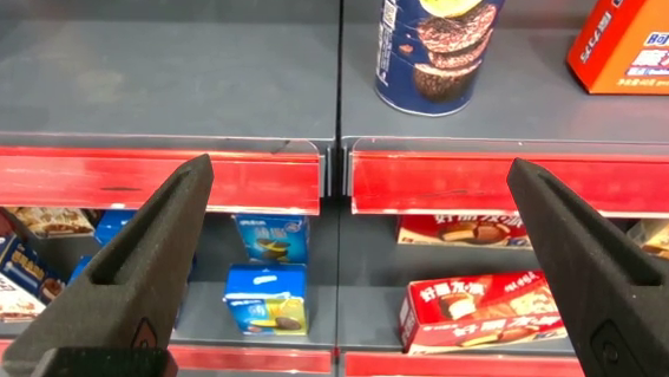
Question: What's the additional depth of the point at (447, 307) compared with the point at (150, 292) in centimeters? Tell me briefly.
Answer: My estimate is 38.9 cm.

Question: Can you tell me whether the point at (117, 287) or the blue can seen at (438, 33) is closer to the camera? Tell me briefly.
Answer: The closer one is the point at (117, 287).

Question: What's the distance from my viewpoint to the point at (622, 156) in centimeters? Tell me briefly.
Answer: It's about 22.7 cm away.

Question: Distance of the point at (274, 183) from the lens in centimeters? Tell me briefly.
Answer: Estimated at 24.0 cm.

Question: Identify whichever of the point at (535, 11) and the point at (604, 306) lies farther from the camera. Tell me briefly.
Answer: It's the point at (535, 11).

